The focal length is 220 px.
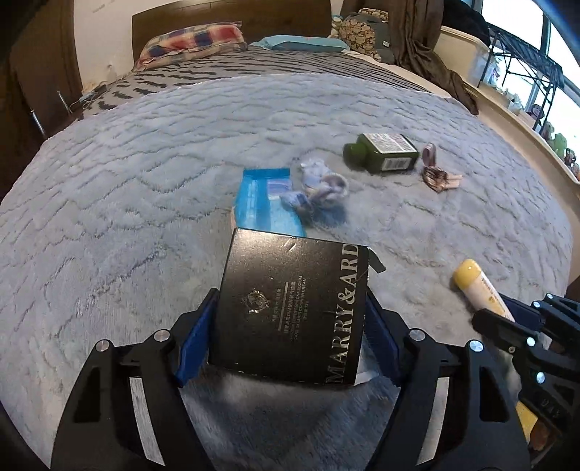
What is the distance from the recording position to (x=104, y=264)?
12.2 cm

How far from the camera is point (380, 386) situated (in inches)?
3.62

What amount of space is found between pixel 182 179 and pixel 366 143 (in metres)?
0.179

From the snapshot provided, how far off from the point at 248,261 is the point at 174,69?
3.718ft

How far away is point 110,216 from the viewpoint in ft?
0.494

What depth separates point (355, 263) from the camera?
0.104 m

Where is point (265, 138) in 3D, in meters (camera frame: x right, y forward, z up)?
(-0.029, 0.237, 0.108)

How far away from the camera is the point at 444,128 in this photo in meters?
0.345

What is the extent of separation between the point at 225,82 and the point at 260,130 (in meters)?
0.296

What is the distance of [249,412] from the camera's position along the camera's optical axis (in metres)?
0.083

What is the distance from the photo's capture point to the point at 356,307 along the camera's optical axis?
9.6 centimetres

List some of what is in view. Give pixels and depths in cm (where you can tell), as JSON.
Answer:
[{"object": "striped ribbon scrap", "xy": [439, 176], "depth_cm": 19.2}, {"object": "window ledge", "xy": [526, 120]}, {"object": "crumpled blue-white cloth", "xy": [319, 188], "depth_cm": 14.6}, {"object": "blue wrapper", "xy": [266, 201], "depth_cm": 14.7}, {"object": "black carton", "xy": [290, 308], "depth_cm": 9.5}, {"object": "green bottle", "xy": [381, 156], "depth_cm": 18.8}]

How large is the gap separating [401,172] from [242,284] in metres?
0.198

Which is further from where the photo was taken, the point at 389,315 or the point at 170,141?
the point at 170,141

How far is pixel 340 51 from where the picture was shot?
3.571ft

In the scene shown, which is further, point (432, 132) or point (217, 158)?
point (432, 132)

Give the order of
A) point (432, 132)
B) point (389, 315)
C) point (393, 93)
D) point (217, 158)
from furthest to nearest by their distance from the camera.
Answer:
point (393, 93)
point (432, 132)
point (217, 158)
point (389, 315)

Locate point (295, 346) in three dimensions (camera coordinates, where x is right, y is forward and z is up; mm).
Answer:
(2, 89, -49)
